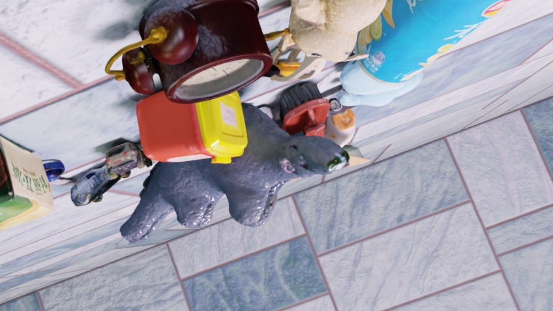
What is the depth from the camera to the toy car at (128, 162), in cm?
70.5
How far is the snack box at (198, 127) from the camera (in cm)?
56.2
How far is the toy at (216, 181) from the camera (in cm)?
66.7
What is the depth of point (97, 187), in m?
0.754
